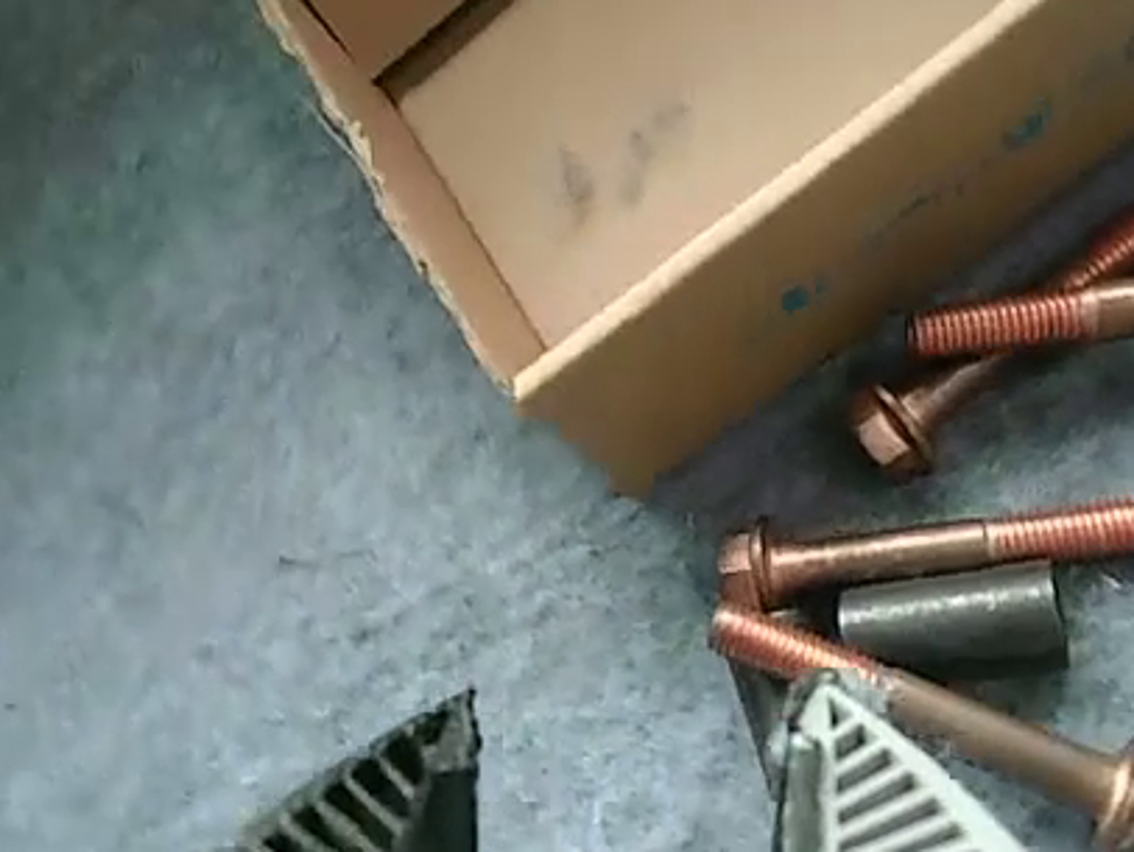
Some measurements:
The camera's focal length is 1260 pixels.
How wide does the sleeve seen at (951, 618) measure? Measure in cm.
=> Looks like 1.5 centimetres.
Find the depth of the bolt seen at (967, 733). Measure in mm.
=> The camera is 196 millimetres from the bolt seen at (967, 733).
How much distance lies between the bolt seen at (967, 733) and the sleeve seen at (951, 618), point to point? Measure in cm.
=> Estimated: 1.8 centimetres.
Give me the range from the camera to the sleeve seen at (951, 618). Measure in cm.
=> 20.1 centimetres from the camera.
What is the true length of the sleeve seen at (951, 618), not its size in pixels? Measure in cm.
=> I'd put the sleeve seen at (951, 618) at 3.4 centimetres.
